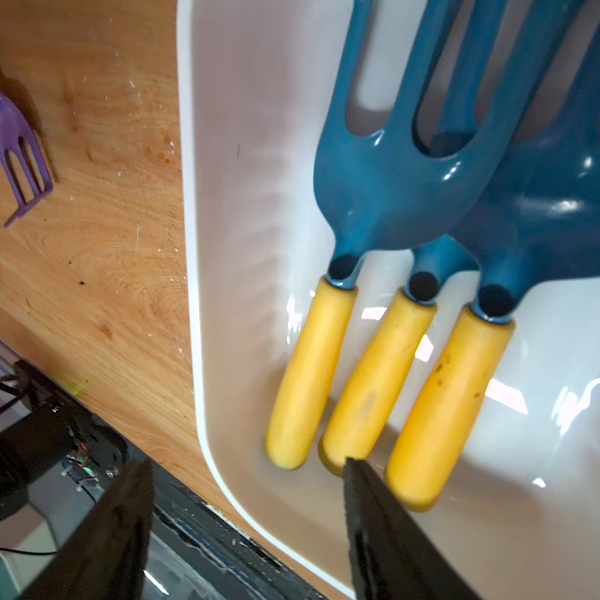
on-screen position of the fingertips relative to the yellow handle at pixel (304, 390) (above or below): Below.
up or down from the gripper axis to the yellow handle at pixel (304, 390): Down.
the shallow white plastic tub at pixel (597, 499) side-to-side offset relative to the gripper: 14 centimetres right.
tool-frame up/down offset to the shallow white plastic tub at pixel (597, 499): 5 centimetres down.
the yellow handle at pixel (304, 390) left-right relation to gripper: Right.
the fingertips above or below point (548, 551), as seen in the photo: Above.
